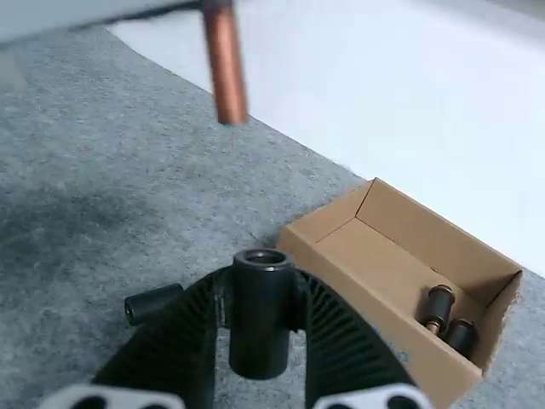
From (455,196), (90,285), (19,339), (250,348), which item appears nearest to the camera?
(250,348)

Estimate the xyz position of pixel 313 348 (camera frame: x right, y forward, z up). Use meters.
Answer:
(0.007, 0.089, -0.033)

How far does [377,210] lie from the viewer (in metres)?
0.387

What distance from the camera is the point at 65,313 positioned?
0.226m

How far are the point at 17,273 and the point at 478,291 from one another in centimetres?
36.0

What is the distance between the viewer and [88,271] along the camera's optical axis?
25.4 cm

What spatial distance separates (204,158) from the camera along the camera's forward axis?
417 millimetres

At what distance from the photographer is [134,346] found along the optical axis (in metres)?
0.084

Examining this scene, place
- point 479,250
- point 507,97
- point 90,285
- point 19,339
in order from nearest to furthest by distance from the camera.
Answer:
point 19,339 < point 90,285 < point 479,250 < point 507,97

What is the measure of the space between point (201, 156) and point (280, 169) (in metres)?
0.092

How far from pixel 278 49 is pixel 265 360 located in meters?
0.451

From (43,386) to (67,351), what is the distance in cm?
2.1

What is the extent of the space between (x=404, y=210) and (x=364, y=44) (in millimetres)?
197

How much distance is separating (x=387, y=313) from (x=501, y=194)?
0.258 m

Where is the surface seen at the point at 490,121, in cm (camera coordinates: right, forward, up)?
(21.4, 39.6, 8.6)

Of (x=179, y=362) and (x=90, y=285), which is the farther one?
(x=90, y=285)

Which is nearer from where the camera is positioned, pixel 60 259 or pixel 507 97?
pixel 60 259

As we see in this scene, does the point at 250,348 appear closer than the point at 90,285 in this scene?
Yes

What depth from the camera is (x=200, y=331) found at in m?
0.091

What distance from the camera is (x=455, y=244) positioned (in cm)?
34.9

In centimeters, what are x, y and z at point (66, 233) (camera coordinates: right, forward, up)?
(-15.4, 27.5, -2.0)

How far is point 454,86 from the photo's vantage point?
1.317 ft

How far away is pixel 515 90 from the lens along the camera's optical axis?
375 millimetres
